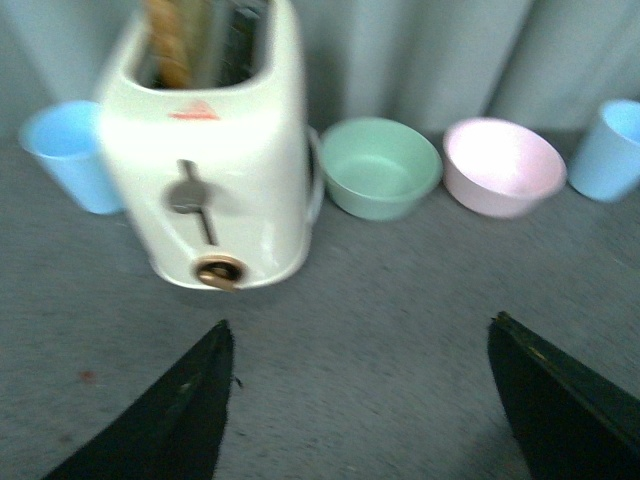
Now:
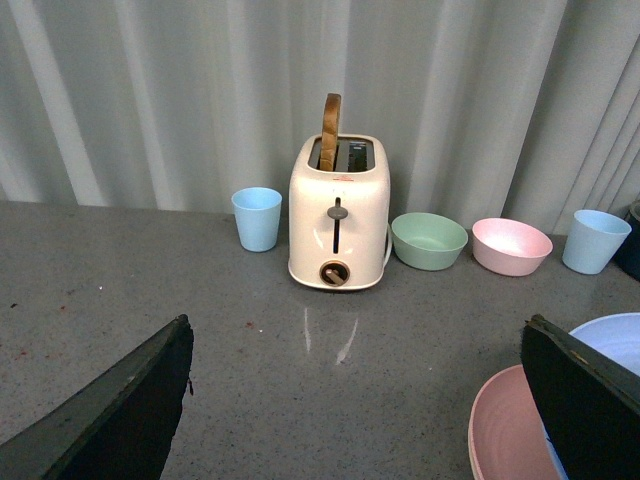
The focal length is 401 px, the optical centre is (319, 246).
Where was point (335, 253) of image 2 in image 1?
[211, 245]
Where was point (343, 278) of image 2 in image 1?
[236, 275]
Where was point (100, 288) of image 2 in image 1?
out of view
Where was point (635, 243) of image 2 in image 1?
out of view
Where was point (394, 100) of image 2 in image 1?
out of view
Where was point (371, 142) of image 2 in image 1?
[270, 2]
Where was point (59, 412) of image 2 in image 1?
on the gripper
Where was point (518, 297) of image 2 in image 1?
[508, 256]
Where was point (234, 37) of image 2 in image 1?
out of view
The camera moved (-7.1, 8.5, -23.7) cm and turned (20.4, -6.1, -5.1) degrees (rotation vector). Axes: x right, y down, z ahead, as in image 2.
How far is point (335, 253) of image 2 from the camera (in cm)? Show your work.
In image 1: (211, 245)
Lens distortion: small
With the camera's turn undone = (211, 245) rotated by (-20.4, 6.1, 5.1) degrees = (245, 384)
Parallax in y = 384 - 253 = 131 px
Pixels from centre = 384 - 246 = 138 px
Depth = (focal length * move down - pixels from centre * move ahead) / parallax = (401 * 8.5 - 138 * (-23.7)) / 131 = (3408.5 - (-3270.6)) / 131 = 6679.1 / 131 = 51.0 cm
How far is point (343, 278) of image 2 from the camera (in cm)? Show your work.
In image 1: (236, 275)
Lens distortion: small
With the camera's turn undone = (236, 275) rotated by (-20.4, 6.1, 5.1) degrees = (265, 421)
Parallax in y = 421 - 278 = 143 px
Pixels from centre = 421 - 246 = 175 px
Depth = (focal length * move down - pixels from centre * move ahead) / parallax = (401 * 8.5 - 175 * (-23.7)) / 143 = (3408.5 - (-4147.5)) / 143 = 7556 / 143 = 52.8 cm
